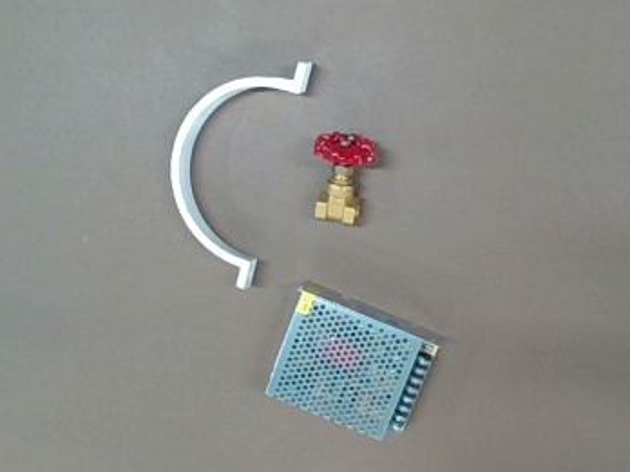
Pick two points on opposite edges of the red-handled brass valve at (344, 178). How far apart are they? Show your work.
Real span ≈ 7.4 cm
Opposite edges: (344, 134), (344, 223)
Span in the image = 223 - 134 = 89 px
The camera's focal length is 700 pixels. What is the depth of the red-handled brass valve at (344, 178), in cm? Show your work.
Distance from the camera = focal length * real span / span in the image = 700 * 7.4 / 89 = 58.2 cm
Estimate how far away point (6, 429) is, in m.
0.676
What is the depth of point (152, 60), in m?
0.602
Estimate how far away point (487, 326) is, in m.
0.618
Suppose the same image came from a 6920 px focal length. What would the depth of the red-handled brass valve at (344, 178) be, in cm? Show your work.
Distance from the camera = focal length * real span / span in the image = 6920 * 7.4 / 89 = 575.4 cm
